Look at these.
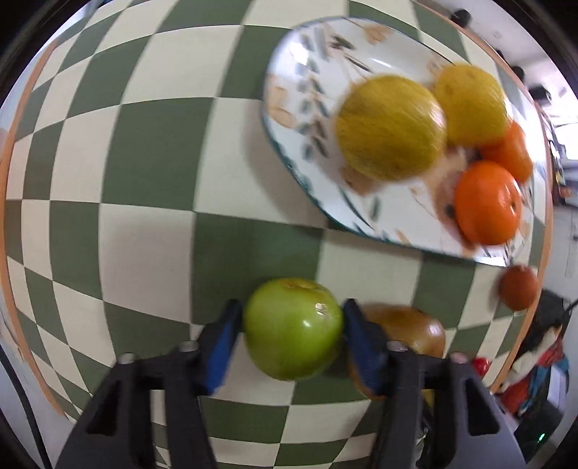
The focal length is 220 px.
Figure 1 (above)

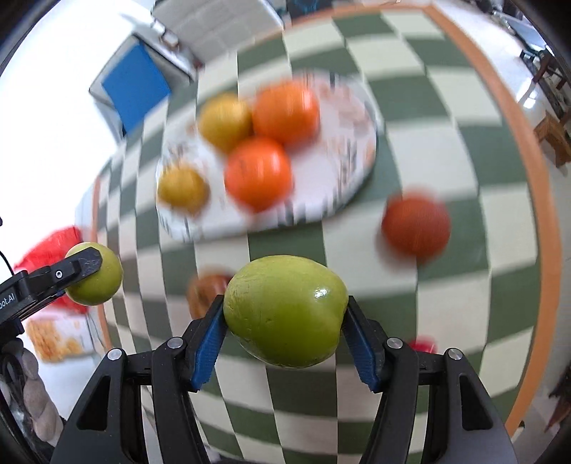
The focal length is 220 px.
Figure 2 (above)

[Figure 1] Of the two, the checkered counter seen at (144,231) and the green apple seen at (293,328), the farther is the checkered counter.
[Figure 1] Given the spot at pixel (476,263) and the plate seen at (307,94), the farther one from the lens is the spot at pixel (476,263).
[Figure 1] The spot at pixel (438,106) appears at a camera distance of 6.5 cm.
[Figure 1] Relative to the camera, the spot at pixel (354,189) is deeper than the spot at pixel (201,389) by 5.7 cm.
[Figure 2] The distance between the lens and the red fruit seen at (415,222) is 12.7 cm.
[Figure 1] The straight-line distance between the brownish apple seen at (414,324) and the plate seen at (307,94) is 14.4 cm.
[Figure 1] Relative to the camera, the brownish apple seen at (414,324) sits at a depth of 10.2 cm.
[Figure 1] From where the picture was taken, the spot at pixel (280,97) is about 9.6 cm away.
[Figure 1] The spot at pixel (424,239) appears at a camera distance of 11.7 cm.
